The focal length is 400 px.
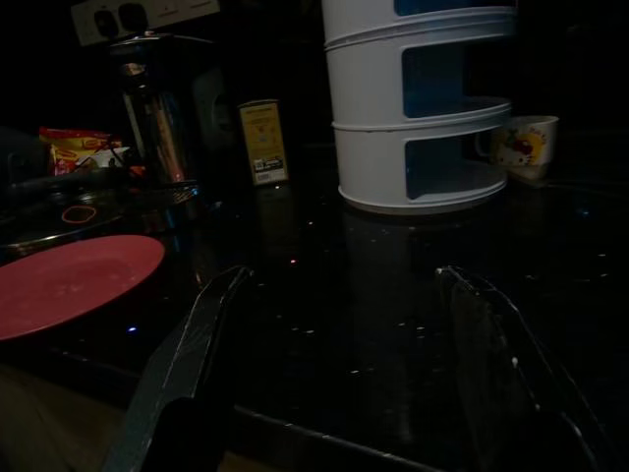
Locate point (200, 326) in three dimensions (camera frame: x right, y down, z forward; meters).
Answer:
(-0.023, 0.018, 0.077)

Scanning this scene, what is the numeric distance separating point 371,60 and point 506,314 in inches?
16.64

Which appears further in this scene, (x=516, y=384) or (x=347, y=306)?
(x=347, y=306)

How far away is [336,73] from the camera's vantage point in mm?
498

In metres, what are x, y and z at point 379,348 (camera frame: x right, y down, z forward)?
(0.043, 0.079, 0.273)

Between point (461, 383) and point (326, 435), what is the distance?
0.479 feet

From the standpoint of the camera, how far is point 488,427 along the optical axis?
0.077 meters

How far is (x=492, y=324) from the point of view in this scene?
0.263 feet

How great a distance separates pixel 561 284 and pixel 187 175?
0.529 m

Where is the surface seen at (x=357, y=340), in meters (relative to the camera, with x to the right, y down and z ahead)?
(0.028, 0.076, 0.284)

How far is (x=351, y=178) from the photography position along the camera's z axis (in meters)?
0.540

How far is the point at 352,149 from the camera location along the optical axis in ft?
1.699

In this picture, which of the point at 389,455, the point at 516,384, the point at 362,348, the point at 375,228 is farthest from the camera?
the point at 375,228

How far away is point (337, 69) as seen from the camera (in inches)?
19.42

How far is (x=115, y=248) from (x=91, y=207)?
186 millimetres

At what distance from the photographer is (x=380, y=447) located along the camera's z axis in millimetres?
202

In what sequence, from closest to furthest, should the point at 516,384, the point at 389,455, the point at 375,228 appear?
the point at 516,384, the point at 389,455, the point at 375,228

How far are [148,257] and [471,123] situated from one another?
1.296ft

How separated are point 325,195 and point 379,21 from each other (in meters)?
0.266

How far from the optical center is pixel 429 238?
0.430 metres

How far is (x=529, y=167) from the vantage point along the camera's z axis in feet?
1.806

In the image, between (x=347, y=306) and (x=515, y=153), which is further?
(x=515, y=153)

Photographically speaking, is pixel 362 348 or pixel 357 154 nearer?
pixel 362 348
